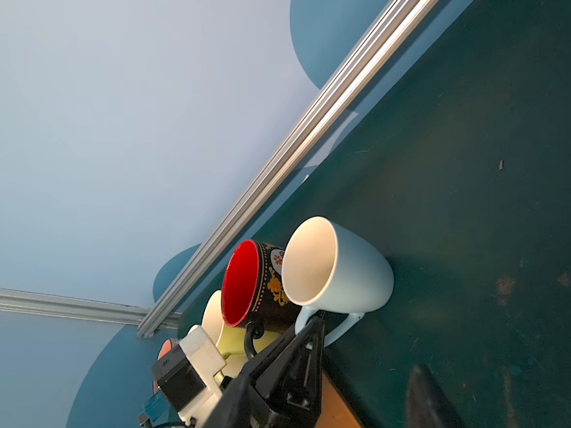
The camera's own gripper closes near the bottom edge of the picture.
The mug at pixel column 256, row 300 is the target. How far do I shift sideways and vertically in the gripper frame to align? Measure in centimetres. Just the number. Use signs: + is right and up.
(-6.1, -17.5)
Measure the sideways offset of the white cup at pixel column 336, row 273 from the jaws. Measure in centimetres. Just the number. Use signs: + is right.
+2.5
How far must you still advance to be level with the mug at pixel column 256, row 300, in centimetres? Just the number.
22.8
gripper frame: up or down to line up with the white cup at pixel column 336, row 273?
down
